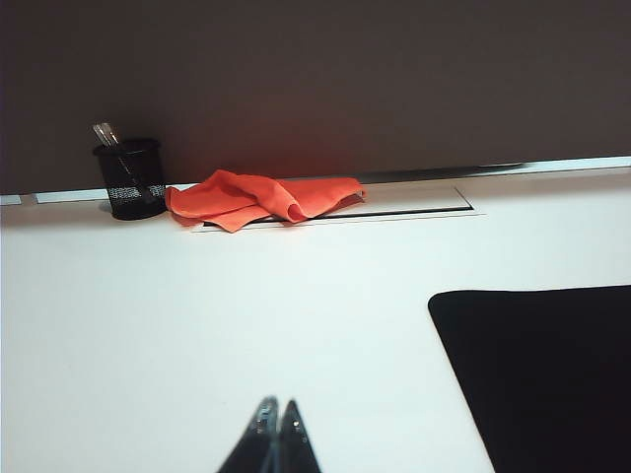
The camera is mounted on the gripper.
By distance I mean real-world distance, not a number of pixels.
What's the as-the-crow-flies distance from the spot at pixel (305, 118) to the spot at pixel (319, 347)? Roughly is fine.
=> 41cm
Say the depth of the spot at pixel (305, 118). Roughly is fine.
=> 67cm
please estimate depth for the spot at pixel (45, 44)
Roughly is fine.
=> 61cm
